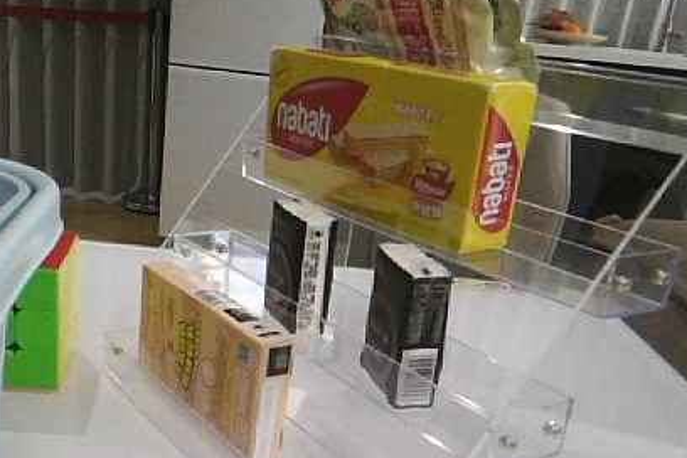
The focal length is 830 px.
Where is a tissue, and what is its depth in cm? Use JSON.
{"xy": [404, 325], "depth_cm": 41.4}
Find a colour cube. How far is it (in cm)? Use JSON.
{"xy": [41, 315], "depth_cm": 56.0}
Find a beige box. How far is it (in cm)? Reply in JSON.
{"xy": [214, 357], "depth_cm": 51.3}
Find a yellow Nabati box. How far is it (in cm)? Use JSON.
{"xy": [398, 138], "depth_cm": 47.9}
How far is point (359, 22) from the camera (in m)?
0.53
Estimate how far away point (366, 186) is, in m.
0.51
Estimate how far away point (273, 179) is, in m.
0.59
